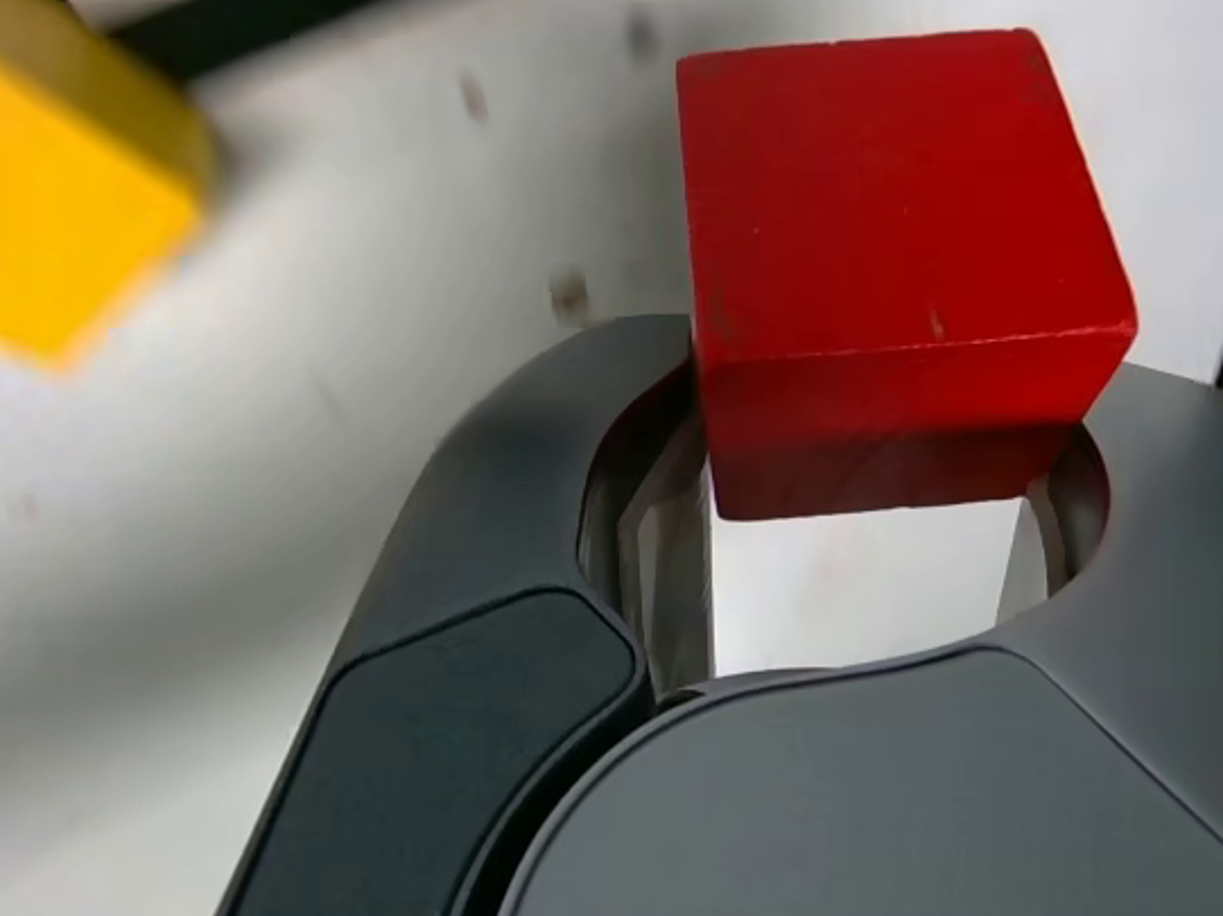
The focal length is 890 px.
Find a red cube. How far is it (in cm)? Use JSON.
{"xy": [903, 258], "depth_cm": 8.2}
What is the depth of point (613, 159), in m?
0.209
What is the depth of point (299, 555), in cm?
24.5
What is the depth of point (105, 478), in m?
0.206
